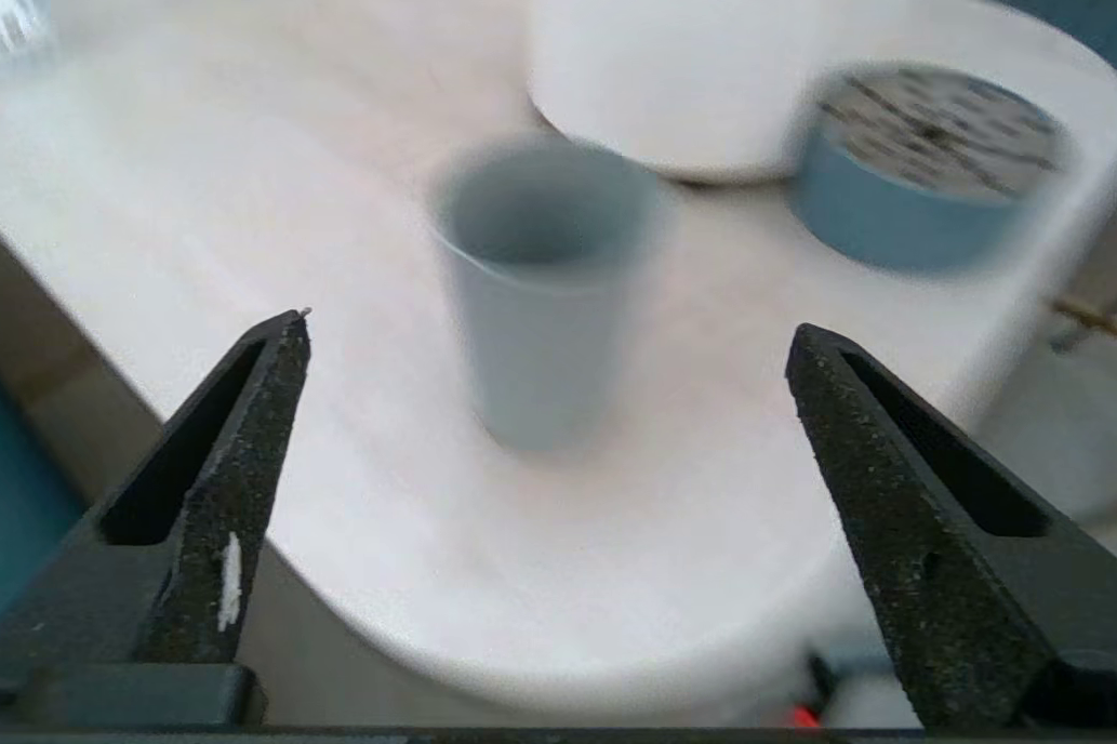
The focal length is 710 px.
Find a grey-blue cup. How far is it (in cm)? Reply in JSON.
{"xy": [548, 207], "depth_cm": 27.4}
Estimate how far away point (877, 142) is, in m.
0.367
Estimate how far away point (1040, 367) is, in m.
1.275
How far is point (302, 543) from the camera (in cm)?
28.3
